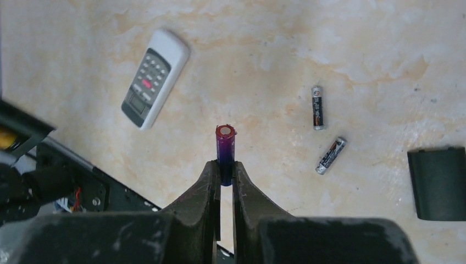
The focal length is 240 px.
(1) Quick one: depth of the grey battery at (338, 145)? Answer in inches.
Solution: approximately 9.1 inches
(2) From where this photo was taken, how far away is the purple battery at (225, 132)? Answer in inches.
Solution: approximately 5.1 inches
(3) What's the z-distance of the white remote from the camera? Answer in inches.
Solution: approximately 11.3 inches
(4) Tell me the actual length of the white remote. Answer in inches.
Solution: approximately 5.2 inches
